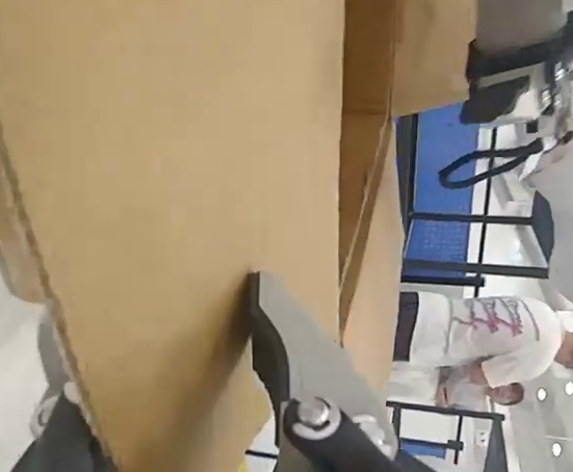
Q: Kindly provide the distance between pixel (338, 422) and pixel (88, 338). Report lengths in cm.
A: 4.4 cm
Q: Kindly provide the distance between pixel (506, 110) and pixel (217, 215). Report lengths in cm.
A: 13.8 cm
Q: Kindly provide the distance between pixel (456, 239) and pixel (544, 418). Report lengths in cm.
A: 424.5 cm
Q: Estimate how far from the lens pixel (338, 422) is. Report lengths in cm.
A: 8.3 cm
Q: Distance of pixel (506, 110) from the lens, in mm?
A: 200 mm
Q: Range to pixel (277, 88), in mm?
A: 146 mm
